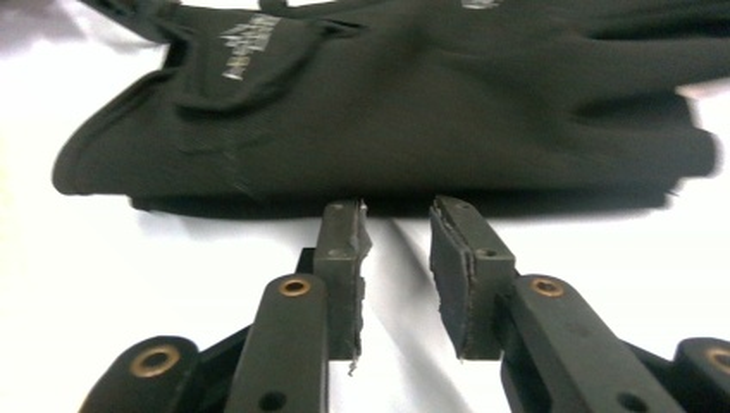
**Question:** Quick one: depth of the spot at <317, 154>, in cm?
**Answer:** Approximately 11.5 cm

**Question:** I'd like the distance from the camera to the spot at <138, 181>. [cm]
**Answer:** Approximately 11.2 cm

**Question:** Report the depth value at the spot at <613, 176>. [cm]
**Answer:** Approximately 11.9 cm

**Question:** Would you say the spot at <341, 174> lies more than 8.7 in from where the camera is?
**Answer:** No

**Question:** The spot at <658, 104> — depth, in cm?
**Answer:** Approximately 14.2 cm

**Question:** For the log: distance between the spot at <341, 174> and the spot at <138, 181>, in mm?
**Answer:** Approximately 61 mm

